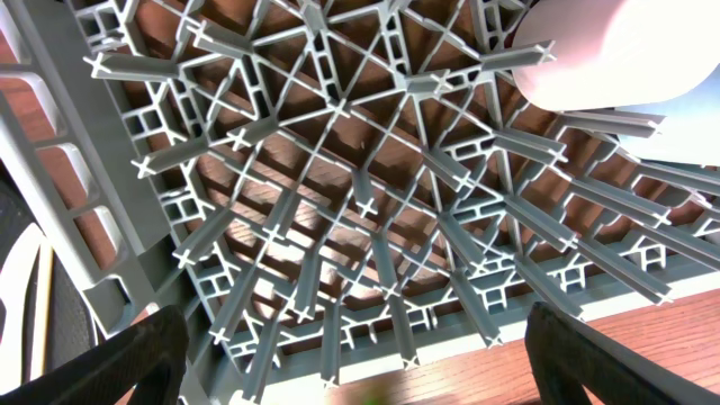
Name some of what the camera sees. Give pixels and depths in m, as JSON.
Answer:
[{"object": "white cup", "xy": [613, 45], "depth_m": 0.163}]

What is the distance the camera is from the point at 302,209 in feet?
0.962

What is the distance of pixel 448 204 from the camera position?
0.284 m

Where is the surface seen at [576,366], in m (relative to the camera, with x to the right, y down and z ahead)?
(0.045, 0.034, 0.074)

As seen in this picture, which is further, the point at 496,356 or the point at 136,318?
the point at 496,356

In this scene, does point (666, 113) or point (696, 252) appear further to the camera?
point (696, 252)

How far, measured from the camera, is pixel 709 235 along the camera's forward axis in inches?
11.88

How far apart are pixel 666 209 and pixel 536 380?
19.2 cm

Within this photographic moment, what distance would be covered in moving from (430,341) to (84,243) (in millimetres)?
256

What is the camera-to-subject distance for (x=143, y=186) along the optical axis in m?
0.257

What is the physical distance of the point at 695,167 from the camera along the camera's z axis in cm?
23.8

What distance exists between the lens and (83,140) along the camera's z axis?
216mm

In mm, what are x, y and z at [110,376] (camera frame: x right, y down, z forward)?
(-43, 31, 63)

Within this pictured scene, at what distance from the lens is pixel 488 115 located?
26.7 cm

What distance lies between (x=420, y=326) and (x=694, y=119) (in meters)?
0.233

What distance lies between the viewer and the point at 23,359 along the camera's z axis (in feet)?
1.047

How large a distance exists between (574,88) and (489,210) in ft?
0.371

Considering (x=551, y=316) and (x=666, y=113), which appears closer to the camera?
(x=551, y=316)
